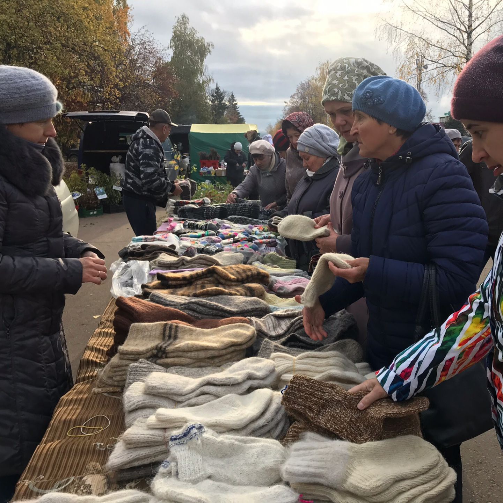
In the real scene, the spot at (424, 255) and the spot at (206, 344) are separated by 70 cm, point to point.
The 3D distance between the spot at (373, 220) and the blue knit hat at (390, 102) comes to 35 cm.
The distance between the camera and the spot at (206, 344) comes out to 177 cm.
The z-distance from the camera to the blue knit hat at (390, 102) is 171 cm.
